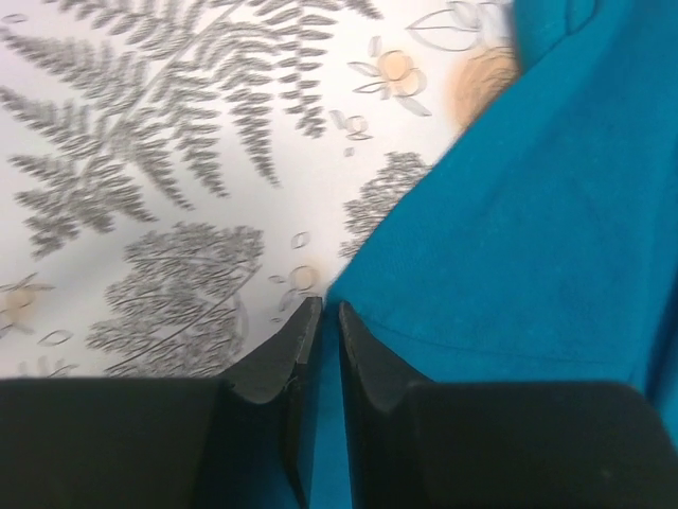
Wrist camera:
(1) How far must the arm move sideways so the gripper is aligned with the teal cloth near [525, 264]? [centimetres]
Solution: Right 7.5 centimetres
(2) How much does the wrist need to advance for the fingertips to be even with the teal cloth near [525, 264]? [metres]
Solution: ~0.017 metres
